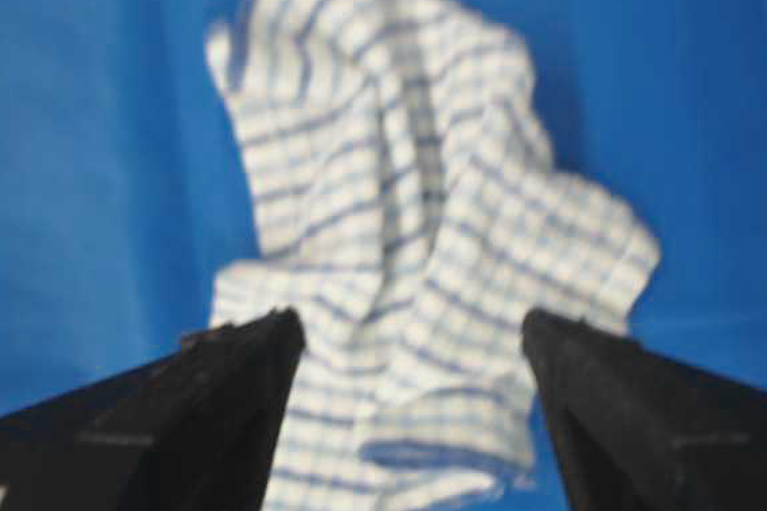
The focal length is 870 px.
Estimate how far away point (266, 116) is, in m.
0.38
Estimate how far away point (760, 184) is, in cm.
39.6
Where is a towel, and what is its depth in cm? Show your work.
Location: (419, 219)
Opposite edges: (260, 257), (657, 251)
Span in pixels = √((657 − 260)² + (257 − 251)²) = 397 px
Real span ≈ 17.4 cm
Depth = focal length × real span ÷ span in pixels = 870 × 17.4 ÷ 397 = 38.1 cm
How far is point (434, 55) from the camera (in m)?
0.38
